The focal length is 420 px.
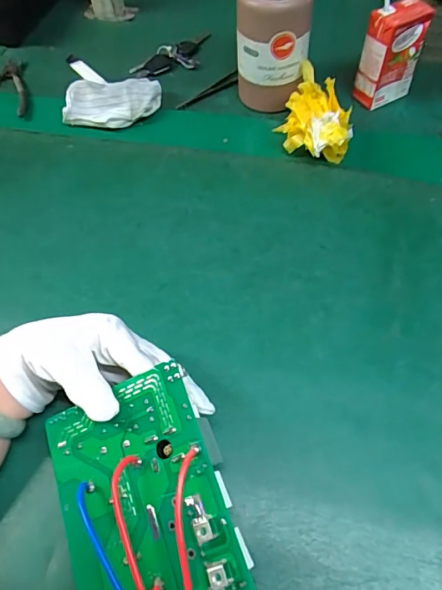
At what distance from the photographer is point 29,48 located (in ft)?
2.204

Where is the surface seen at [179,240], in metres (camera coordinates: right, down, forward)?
(-0.046, -0.060, 0.467)

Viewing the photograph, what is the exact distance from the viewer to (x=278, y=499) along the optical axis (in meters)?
0.332

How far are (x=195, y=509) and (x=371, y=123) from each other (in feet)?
1.753

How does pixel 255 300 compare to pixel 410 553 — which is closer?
pixel 410 553

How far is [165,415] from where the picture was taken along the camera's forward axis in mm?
283

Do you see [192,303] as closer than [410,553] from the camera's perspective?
No

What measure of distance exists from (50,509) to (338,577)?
0.735 feet

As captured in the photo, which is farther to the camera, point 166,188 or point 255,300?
point 166,188

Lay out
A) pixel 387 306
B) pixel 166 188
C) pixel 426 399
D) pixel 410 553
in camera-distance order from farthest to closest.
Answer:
pixel 166 188 > pixel 387 306 > pixel 426 399 > pixel 410 553

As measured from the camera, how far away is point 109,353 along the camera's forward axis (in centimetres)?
31.6

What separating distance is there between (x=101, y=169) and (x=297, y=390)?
0.362 meters

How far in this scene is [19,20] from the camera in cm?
65.9

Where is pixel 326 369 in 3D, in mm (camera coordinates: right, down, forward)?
(94, 67, 380)

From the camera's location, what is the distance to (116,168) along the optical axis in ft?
1.743

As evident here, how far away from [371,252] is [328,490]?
0.793 feet

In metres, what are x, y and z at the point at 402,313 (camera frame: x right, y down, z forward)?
(0.175, 0.017, 0.410)

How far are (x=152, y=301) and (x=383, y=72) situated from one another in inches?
16.23

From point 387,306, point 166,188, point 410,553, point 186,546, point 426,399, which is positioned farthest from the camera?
point 166,188

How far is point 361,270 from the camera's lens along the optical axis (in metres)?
0.438

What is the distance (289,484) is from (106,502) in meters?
0.143

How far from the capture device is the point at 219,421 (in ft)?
1.192

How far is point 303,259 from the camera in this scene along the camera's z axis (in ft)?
1.468
